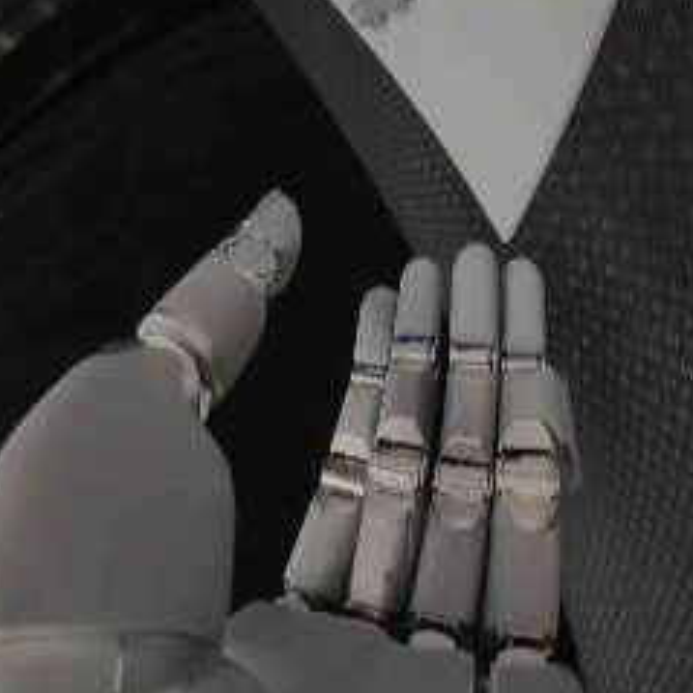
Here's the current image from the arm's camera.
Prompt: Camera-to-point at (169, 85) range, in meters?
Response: 1.215

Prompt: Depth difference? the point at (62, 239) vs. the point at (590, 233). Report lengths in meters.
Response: 0.782

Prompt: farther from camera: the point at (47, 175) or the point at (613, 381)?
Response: point at (47, 175)

